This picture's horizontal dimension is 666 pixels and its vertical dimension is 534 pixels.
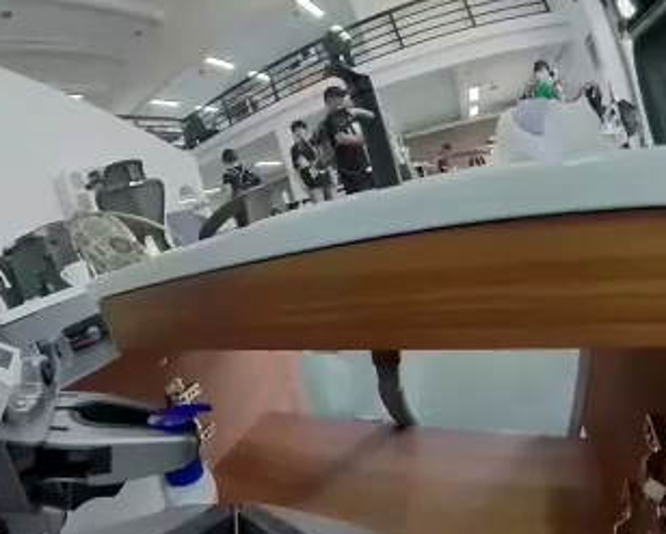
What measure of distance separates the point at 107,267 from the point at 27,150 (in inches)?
121.51

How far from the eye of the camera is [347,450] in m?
0.462

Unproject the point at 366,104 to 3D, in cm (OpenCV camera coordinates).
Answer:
(5.6, -23.8, 49.2)

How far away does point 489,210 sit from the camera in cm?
16.8

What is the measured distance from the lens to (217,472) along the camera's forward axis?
43.3cm

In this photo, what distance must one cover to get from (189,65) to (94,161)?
12.119 ft

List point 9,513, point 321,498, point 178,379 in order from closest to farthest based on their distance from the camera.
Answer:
point 9,513, point 321,498, point 178,379

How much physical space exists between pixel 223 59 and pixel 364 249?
7.573m

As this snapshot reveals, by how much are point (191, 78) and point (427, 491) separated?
7.836 metres

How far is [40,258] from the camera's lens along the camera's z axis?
1.927 m

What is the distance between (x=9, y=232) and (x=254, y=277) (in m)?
3.589

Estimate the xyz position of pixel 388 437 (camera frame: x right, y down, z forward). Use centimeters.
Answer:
(9.8, 26.1, 48.0)

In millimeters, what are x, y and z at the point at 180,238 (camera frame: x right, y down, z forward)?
(-1137, -251, 2344)

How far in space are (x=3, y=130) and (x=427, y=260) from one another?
4.275 m

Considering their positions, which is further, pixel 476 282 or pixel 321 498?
pixel 321 498

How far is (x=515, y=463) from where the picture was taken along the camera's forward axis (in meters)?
0.380

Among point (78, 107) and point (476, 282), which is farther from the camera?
point (78, 107)

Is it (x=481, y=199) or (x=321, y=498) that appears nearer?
(x=481, y=199)

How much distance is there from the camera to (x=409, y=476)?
1.279ft

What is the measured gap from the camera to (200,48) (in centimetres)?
589.6

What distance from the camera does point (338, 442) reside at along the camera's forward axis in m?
0.487

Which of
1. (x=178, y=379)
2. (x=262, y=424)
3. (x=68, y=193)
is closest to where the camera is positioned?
(x=178, y=379)

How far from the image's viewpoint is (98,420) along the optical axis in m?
0.179
